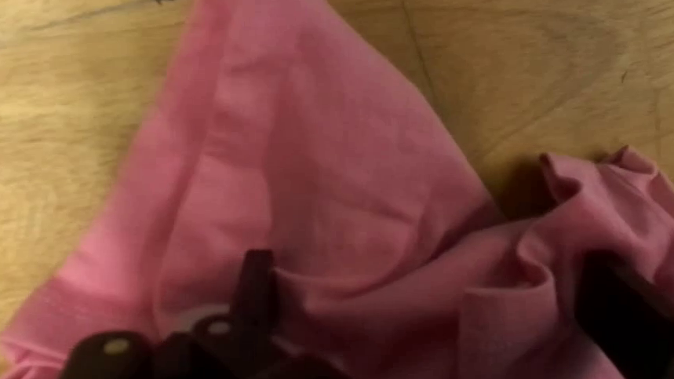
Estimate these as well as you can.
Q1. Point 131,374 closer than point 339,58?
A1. Yes

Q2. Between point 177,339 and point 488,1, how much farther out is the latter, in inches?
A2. 2.7 in, approximately.

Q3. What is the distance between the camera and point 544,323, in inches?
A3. Roughly 6.3 in from the viewpoint.

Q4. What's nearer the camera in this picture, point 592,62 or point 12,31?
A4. It looks like point 12,31 is nearer.

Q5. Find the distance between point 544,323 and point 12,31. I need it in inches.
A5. I'd say 6.5 in.

